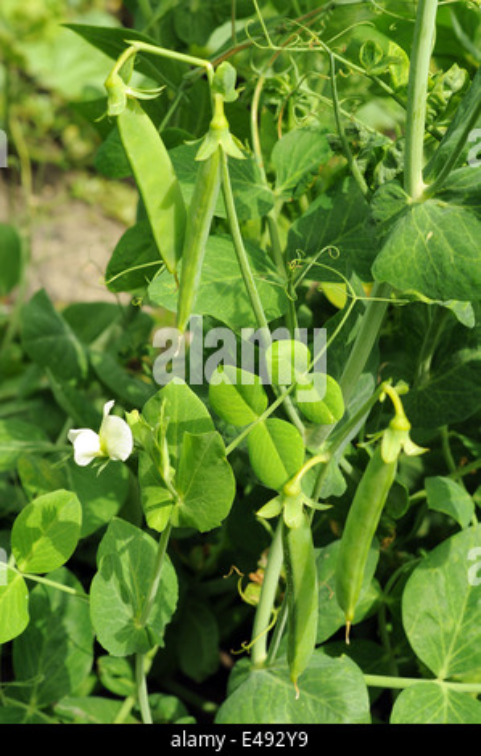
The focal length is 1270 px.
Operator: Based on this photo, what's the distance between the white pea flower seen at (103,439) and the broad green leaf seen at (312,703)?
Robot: Around 14.4cm.
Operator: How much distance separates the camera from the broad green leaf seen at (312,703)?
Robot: It's about 52.3cm away.
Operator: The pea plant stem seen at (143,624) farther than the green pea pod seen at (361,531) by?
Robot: Close to 7.5cm.
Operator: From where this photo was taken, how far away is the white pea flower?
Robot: Depth: 48.0cm.
